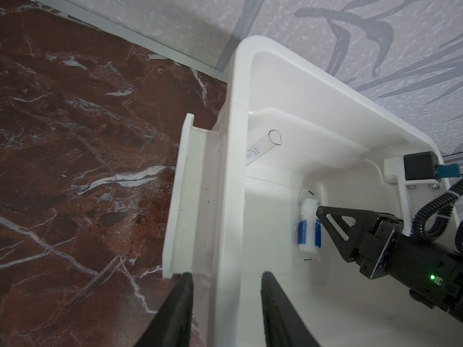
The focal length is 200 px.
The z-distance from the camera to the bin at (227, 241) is 0.10 meters.
